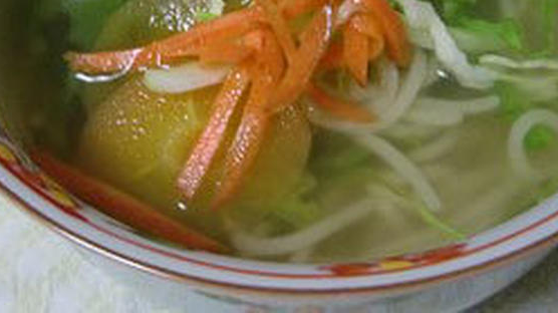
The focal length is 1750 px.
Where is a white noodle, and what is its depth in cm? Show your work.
Pixel: (302, 234)
Edges: (237, 250), (373, 211)
Apparent size = √((373 - 237)² + (250 - 211)²) = 141 px
Physical size ≈ 2.9 cm
Depth = focal length · physical size / apparent size = 1750 · 2.9 / 141 = 36.0 cm
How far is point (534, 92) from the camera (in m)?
0.377
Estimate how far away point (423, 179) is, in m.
0.367
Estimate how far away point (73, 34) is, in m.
0.385
